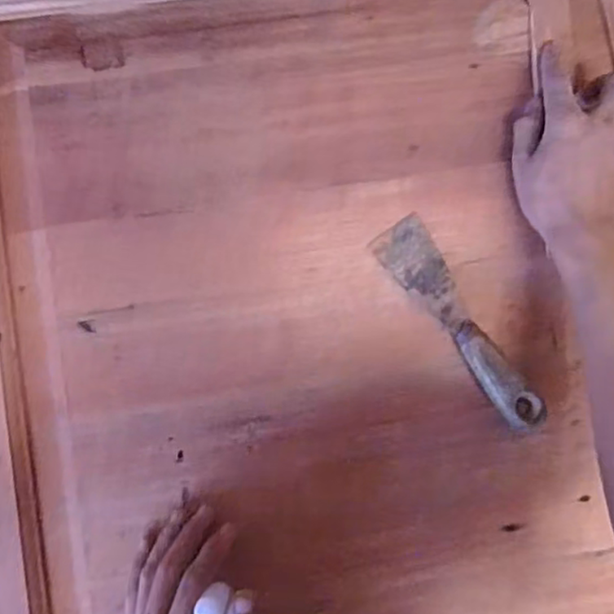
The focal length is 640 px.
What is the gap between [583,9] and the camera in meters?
0.53

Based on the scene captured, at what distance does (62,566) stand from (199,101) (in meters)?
0.36

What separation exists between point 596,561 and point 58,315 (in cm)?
44.4

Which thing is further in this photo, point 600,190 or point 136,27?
point 136,27

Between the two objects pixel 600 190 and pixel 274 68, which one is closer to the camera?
pixel 600 190

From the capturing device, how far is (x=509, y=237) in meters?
0.50

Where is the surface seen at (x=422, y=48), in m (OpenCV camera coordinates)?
(0.092, -0.206, 0.513)

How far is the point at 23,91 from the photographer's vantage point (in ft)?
1.64

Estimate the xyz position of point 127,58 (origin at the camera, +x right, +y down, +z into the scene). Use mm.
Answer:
(-141, -195, 506)

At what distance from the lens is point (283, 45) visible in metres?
0.51

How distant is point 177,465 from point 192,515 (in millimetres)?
42

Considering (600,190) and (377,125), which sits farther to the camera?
(377,125)

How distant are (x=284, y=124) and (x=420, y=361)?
21.3cm

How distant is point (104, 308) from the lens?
487mm

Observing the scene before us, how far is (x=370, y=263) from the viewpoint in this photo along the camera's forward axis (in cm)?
49.6

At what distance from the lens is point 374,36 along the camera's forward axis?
51.4 cm

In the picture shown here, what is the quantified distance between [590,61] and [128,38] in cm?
37.2

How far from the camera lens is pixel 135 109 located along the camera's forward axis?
50.4cm

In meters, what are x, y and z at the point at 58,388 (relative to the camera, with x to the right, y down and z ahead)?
(-0.185, 0.060, 0.479)

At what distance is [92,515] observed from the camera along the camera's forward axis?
475mm

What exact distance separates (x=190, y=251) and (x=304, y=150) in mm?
119
